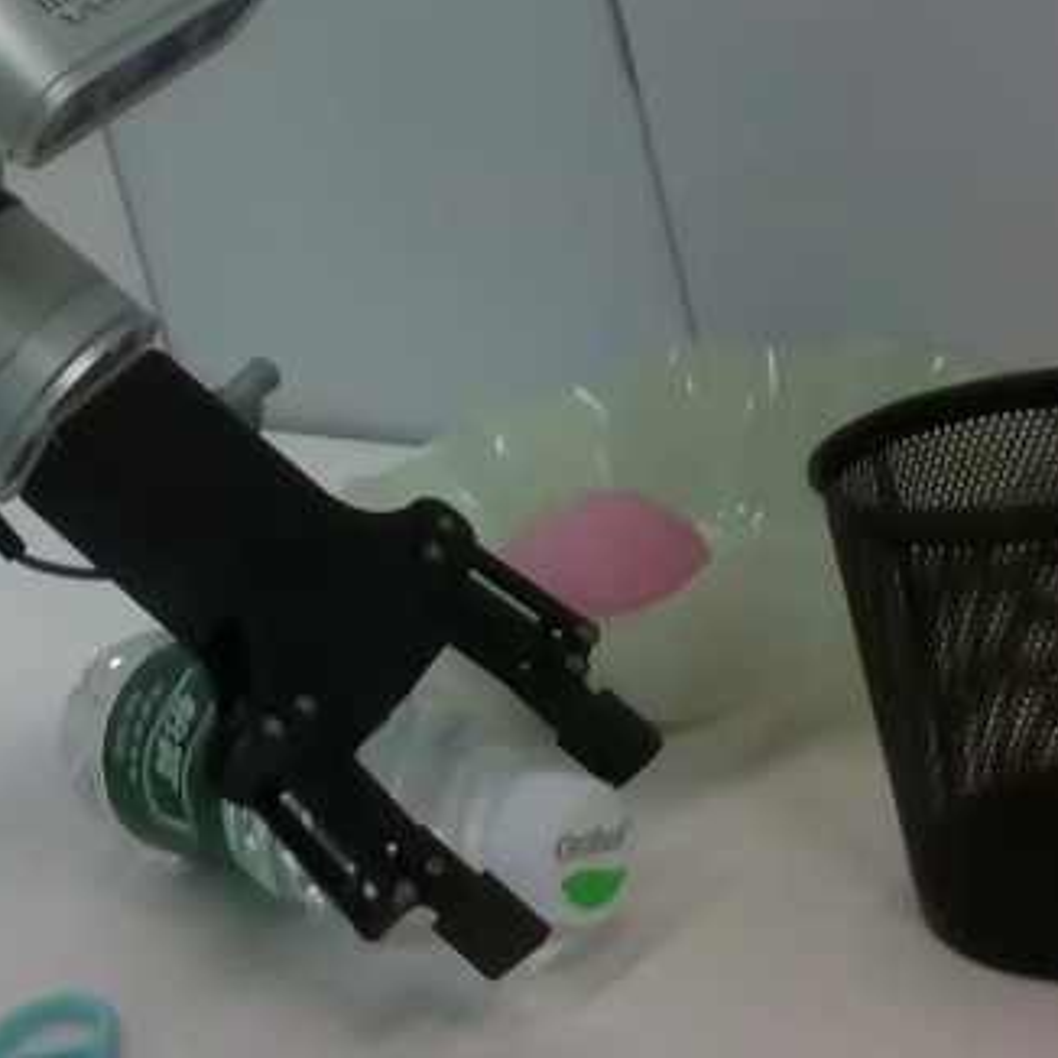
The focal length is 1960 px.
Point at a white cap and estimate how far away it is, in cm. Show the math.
Pixel: (559, 838)
Edge pixels: (497, 814), (625, 878)
Size in the image = sqrt((625 - 497)**2 + (878 - 814)**2) = 143 px
Actual size ~ 3.1 cm
Depth = focal length * actual size / size in the image = 1960 * 3.1 / 143 = 42.5 cm
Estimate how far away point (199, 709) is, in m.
0.511
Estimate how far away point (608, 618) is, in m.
0.510
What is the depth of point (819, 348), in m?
0.665
